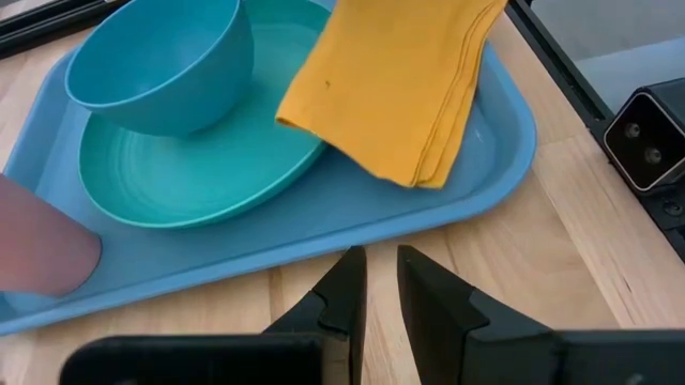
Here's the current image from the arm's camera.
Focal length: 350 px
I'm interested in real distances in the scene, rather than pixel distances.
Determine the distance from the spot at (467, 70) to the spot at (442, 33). about 1.3 inches
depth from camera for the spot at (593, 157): about 8.5 inches
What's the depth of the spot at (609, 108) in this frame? about 9.1 inches
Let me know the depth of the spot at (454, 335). about 2.5 inches
